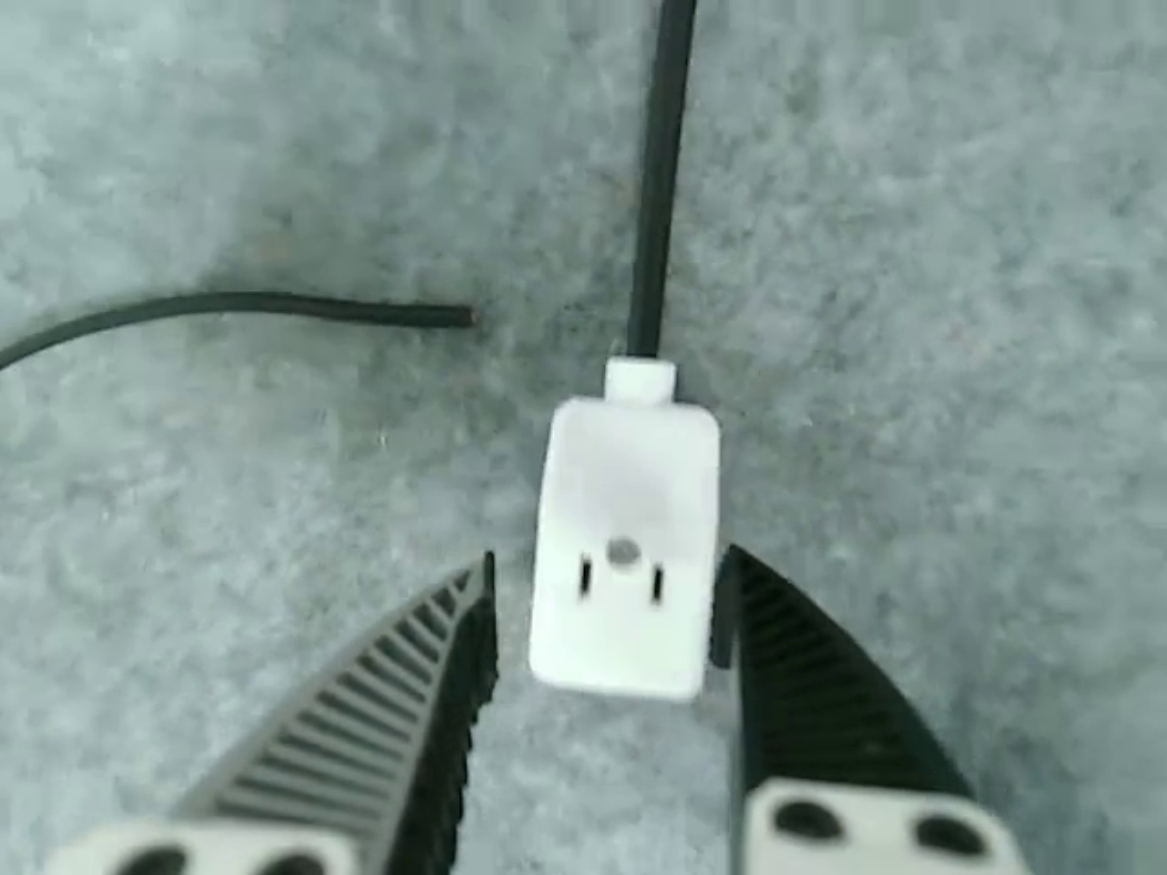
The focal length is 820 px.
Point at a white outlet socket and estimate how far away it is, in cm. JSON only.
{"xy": [624, 493], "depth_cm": 13.4}
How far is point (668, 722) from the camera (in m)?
0.17
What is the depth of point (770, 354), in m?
0.15
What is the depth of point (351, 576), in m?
0.17
